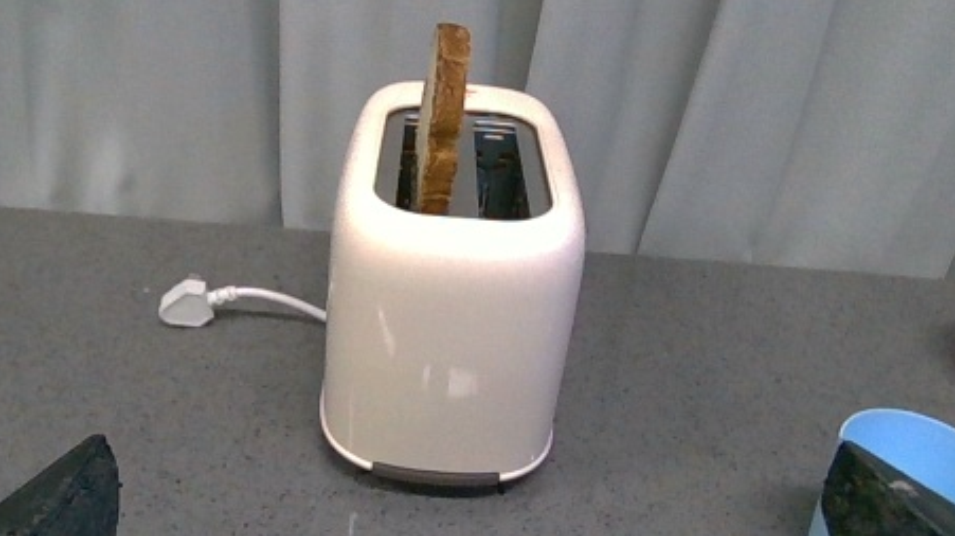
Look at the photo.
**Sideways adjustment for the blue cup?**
right 271 millimeters

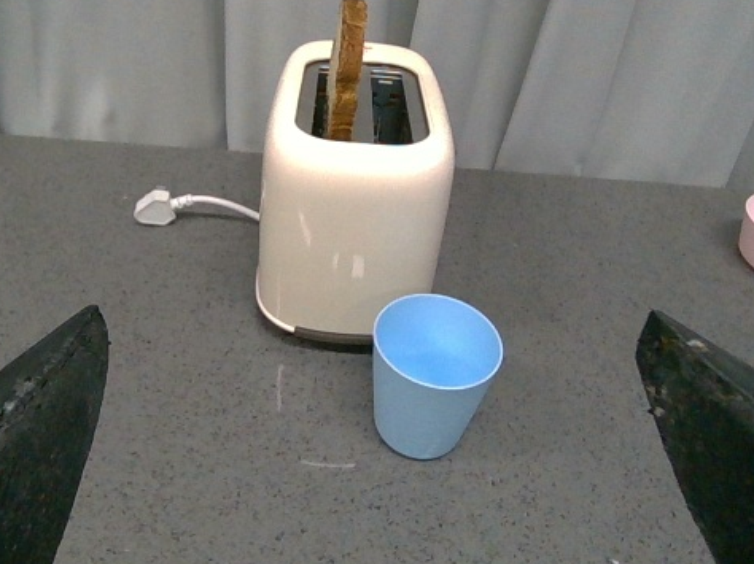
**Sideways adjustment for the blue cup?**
right 78 millimeters

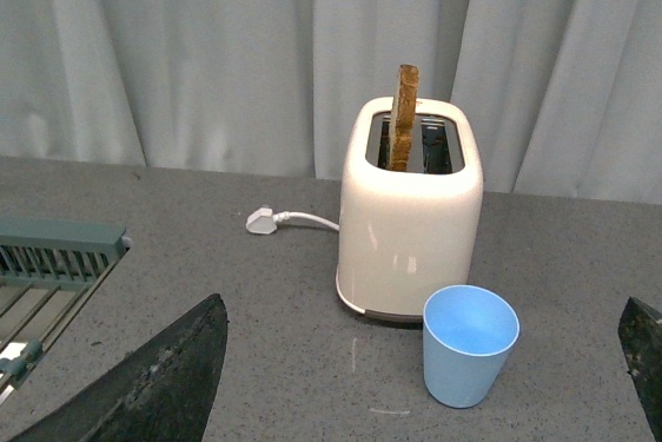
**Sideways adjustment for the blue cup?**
right 78 millimeters

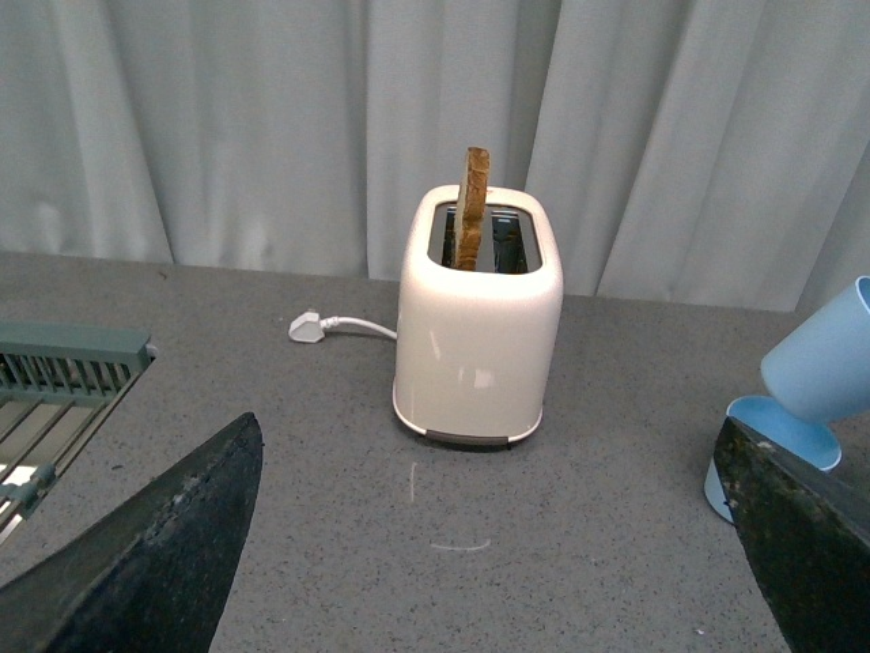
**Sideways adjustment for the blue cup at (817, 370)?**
right 251 millimeters

